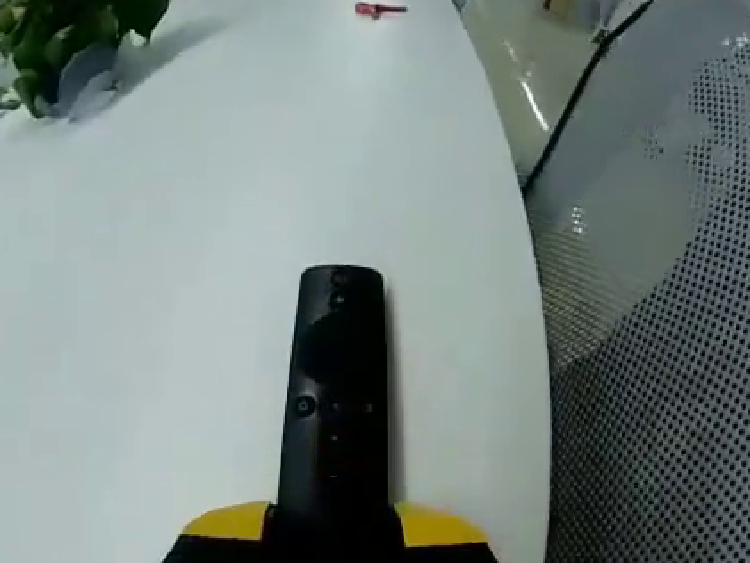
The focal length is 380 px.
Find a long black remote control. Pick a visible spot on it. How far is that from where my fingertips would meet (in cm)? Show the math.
Where the fingertips would meet: pixel (327, 461), depth ≈ 12.4 cm
Long black remote control: pixel (328, 526), depth ≈ 9.7 cm
Forward = object depth − fingertip depth = 9.7 − 12.4 = -2.7 cm
Right of the fingertips ≈ 0.1 cm
Down from the fingertips ≈ 1.0 cm
Straight-line distance = √(forward² + right² + down²) = √((-2.7)² + 0.1² + 1.0²) = 2.9 cm
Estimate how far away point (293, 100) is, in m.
0.292
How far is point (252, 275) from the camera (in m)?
0.193
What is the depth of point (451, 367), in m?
0.158
